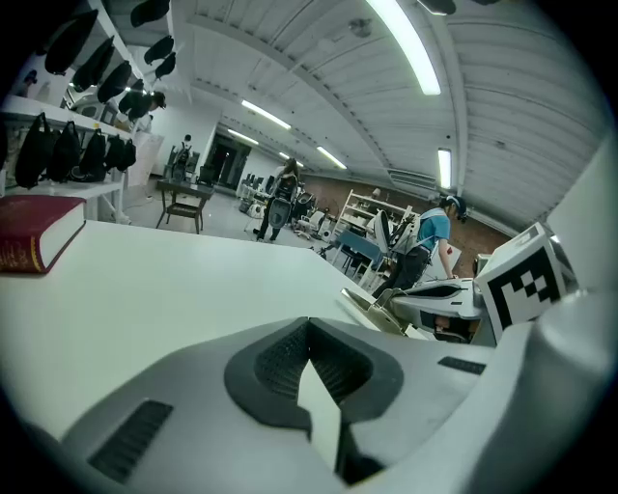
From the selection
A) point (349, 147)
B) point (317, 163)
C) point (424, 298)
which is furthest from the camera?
point (317, 163)

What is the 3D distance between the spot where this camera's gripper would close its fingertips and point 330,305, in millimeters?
148

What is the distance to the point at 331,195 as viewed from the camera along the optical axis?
16.308ft

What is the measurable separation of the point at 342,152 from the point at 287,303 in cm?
500.4

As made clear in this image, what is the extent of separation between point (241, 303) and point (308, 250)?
1.052 feet

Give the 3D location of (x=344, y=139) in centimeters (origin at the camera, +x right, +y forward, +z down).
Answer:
(92.9, 318.5, -276.7)

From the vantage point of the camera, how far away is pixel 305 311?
20.5 cm

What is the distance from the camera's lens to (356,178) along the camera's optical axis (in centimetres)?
456.2

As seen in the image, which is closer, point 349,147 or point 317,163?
point 349,147

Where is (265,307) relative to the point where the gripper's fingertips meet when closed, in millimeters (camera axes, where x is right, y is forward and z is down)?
(-64, 68, 25)

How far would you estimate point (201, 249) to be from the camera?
22.2 cm

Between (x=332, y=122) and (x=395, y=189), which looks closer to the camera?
(x=332, y=122)

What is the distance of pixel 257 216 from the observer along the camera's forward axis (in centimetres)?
406.7

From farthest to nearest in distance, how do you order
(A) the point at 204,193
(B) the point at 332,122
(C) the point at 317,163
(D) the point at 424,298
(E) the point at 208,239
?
(C) the point at 317,163 → (B) the point at 332,122 → (A) the point at 204,193 → (E) the point at 208,239 → (D) the point at 424,298

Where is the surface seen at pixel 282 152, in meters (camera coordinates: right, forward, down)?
(-0.948, 4.847, -3.521)

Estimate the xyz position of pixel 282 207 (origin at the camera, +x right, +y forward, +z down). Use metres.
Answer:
(-0.396, 2.205, -0.612)

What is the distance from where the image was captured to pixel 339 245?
2732 mm

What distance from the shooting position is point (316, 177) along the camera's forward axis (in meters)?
5.28

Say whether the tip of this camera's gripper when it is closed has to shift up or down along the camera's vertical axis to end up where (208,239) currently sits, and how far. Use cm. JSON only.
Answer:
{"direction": "up", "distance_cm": 6.8}

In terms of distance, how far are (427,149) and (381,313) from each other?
3.46 m

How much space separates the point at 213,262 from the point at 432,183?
445.4 cm

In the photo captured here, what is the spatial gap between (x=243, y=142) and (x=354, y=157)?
3.92m

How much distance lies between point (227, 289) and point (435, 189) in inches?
176.43

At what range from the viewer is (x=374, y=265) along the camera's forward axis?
216.8cm

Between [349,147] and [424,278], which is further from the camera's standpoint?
[349,147]

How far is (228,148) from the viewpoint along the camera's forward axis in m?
4.25

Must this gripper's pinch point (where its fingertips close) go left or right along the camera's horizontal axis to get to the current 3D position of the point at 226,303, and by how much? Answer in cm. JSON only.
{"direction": "left", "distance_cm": 10.4}
